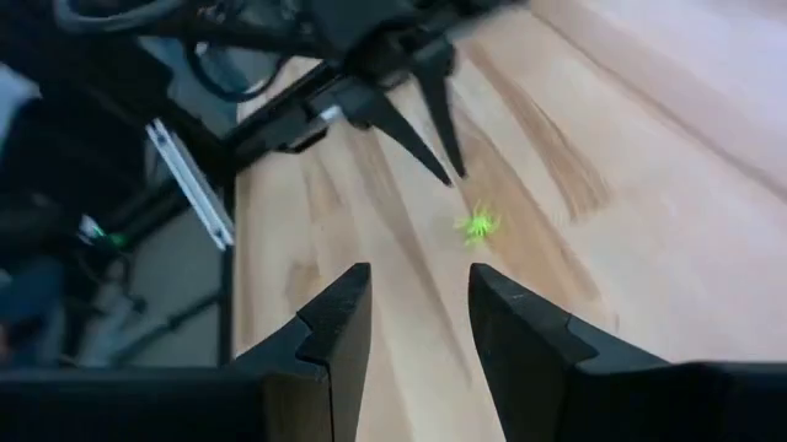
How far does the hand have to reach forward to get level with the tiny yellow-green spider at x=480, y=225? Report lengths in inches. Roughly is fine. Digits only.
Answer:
7
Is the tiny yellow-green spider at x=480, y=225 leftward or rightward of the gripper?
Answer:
right
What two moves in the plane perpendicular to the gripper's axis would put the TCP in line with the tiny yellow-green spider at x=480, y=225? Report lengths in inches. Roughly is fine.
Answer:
right by 2; down by 2
